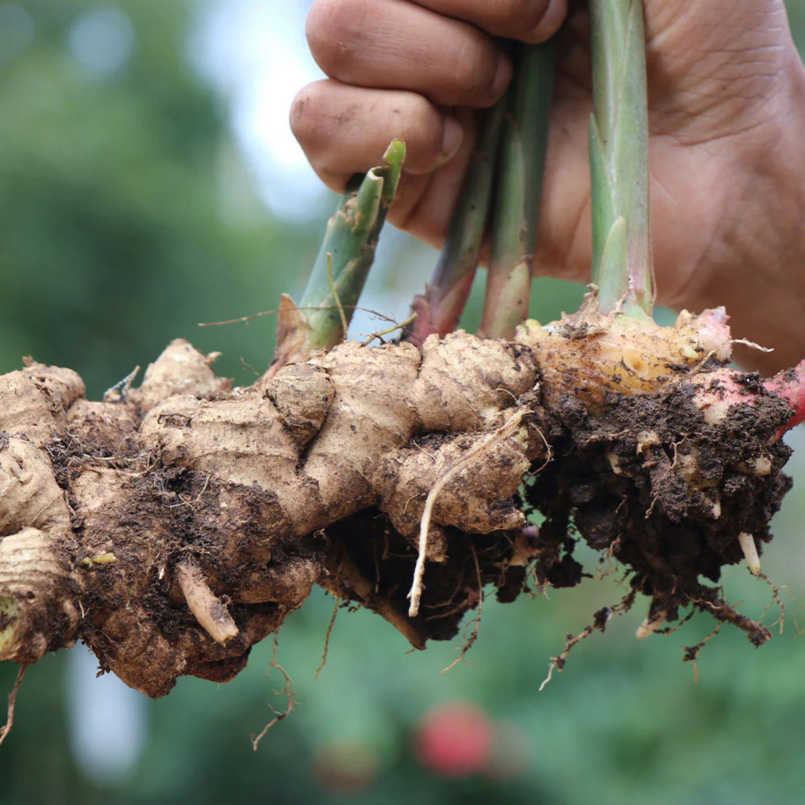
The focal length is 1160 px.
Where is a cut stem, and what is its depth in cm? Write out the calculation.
Position in the image: (518, 190)
Endpoints: (500, 337), (537, 45)
Size in the image = √((537 − 500)² + (337 − 45)²) = 294 px
Physical size ≈ 5.2 cm
Depth = focal length × physical size / size in the image = 1160 × 5.2 / 294 = 20.5 cm
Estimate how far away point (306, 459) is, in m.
0.175
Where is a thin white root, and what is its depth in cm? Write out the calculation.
Position in the image: (439, 489)
Endpoints: (408, 616), (521, 410)
Size in the image = √((521 − 408)² + (616 − 410)²) = 235 px
Physical size ≈ 3.4 cm
Depth = focal length × physical size / size in the image = 1160 × 3.4 / 235 = 16.8 cm
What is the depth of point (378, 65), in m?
0.201
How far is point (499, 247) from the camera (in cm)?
20.5
